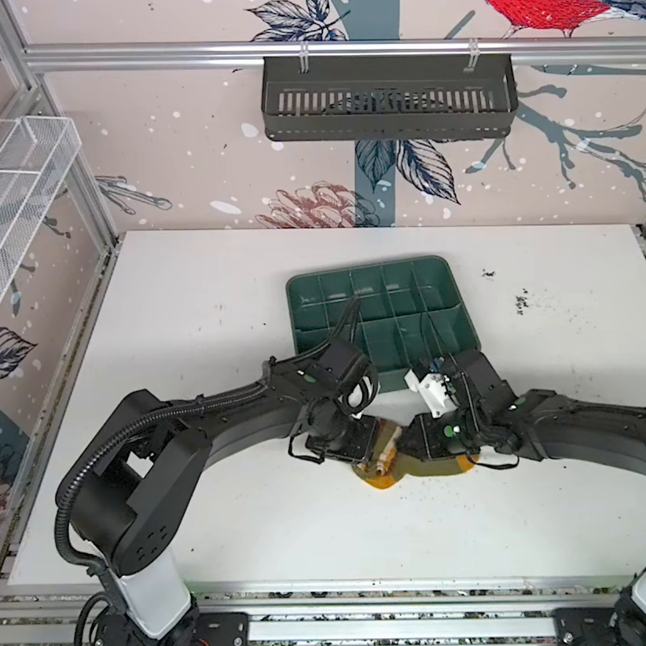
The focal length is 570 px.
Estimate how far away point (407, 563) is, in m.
0.810
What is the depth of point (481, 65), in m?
0.925
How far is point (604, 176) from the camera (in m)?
1.171
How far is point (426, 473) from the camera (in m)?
0.883
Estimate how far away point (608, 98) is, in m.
1.040
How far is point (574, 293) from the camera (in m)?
1.127
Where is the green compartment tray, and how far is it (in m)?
(409, 311), 1.104 m
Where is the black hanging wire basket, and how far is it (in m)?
(302, 98), 0.952 m
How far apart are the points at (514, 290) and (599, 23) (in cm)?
48.8
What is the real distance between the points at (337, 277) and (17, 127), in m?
0.576
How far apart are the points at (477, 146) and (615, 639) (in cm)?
82.7
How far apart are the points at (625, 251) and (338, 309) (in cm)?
62.4
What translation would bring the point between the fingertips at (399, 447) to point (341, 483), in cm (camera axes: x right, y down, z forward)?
-9.1, 5.4, -0.6
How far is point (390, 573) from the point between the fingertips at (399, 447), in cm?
17.6
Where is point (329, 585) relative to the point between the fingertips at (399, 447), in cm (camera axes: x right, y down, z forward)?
-10.6, 17.1, -8.1
